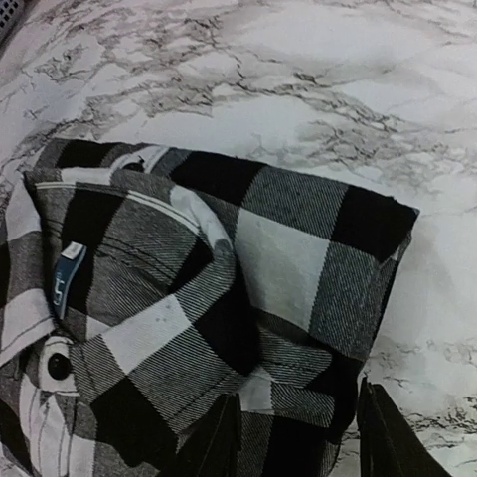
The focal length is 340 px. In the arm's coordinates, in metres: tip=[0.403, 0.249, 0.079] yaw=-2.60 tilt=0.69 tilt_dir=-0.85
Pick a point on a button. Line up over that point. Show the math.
Button: pixel (60, 367)
Spot straight below the gripper: (301, 389)
Error right in the picture ≈ -0.107 m
Error up in the picture ≈ 0.001 m
Picture right, in the arm's axes = (cos(yaw), sin(yaw)) = (cos(-2.60), sin(-2.60)) = (-0.857, -0.516)
Picture up, in the arm's axes = (-sin(yaw), cos(yaw)) = (0.516, -0.857)
Move = error right * picture right + error up * picture up = -0.107 * (-0.857, -0.516) + 0.001 * (0.516, -0.857) = (0.092, 0.054) m
New position = tip + move = (0.403, 0.249) + (0.092, 0.054) = (0.495, 0.303) m
Length of the move = sqrt(0.092^2 + 0.054^2) = 0.107 m
Lined up to begin with (within 0.02 m)? 0.107 >= 0.02, so no
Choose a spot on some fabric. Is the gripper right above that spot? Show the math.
Fabric: pixel (232, 275)
Spot straight below the gripper: (301, 389)
Error right in the picture ≈ -0.022 m
Error up in the picture ≈ 0.043 m
Picture right, in the arm's axes = (cos(yaw), sin(yaw)) = (cos(-2.60), sin(-2.60)) = (-0.857, -0.516)
Picture up, in the arm's axes = (-sin(yaw), cos(yaw)) = (0.516, -0.857)
Move = error right * picture right + error up * picture up = -0.022 * (-0.857, -0.516) + 0.043 * (0.516, -0.857) = (0.041, -0.025) m
New position = tip + move = (0.403, 0.249) + (0.041, -0.025) = (0.444, 0.224) m
Length of the move = sqrt(0.041^2 + (-0.025)^2) = 0.048 m
Lined up (within 0.02 m)? 0.048 >= 0.02, so no
